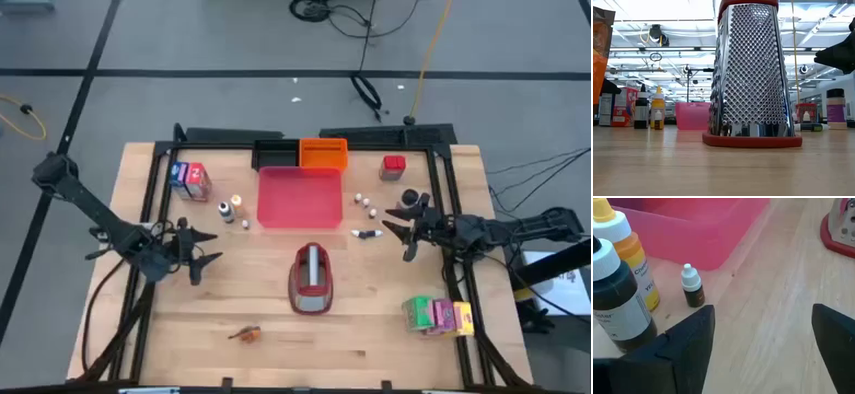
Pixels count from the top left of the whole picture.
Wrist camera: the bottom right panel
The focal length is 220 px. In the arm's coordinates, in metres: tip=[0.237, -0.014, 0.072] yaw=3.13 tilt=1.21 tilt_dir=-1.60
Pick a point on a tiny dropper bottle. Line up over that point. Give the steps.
Tiny dropper bottle: at (691, 287)
Where the gripper would land: (750, 385)
Gap right in the picture ≈ -0.056 m
Gap up in the picture ≈ 0.078 m
Picture right, in the arm's axes = (cos(yaw), sin(yaw)) = (cos(3.13), sin(3.13)) = (-1.000, 0.012)
Picture up, in the arm's axes = (-sin(yaw), cos(yaw)) = (-0.012, -1.000)
Move = gap right × picture right + gap up × picture up = -0.056 × (-1.000, 0.012) + 0.078 × (-0.012, -1.000) = (0.055, -0.079) m
Goal = tip + move = (0.237, -0.014) + (0.055, -0.079) = (0.292, -0.093) m
Length of the move = √(0.055² + (-0.079)²) = 0.096 m
Already lined up (within 0.02 m)? 0.096 ≥ 0.02, so no
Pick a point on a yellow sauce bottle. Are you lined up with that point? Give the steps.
Yellow sauce bottle: at (624, 250)
Where the gripper would land: (750, 385)
Gap right in the picture ≈ -0.102 m
Gap up in the picture ≈ 0.071 m
Picture right, in the arm's axes = (cos(yaw), sin(yaw)) = (cos(3.13), sin(3.13)) = (-1.000, 0.012)
Picture up, in the arm's axes = (-sin(yaw), cos(yaw)) = (-0.012, -1.000)
Move = gap right × picture right + gap up × picture up = -0.102 × (-1.000, 0.012) + 0.071 × (-0.012, -1.000) = (0.101, -0.072) m
Goal = tip + move = (0.237, -0.014) + (0.101, -0.072) = (0.338, -0.086) m
Length of the move = √(0.101² + (-0.072)²) = 0.124 m
Lined up (within 0.02 m)? 0.124 ≥ 0.02, so no
